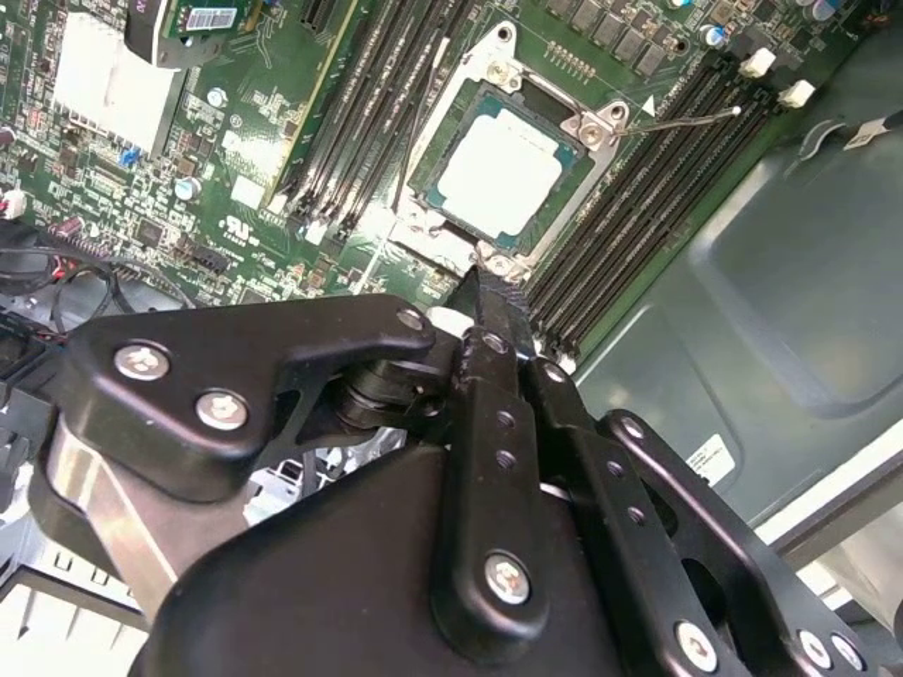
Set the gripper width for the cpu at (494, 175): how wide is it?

I'd say 1.8 inches.

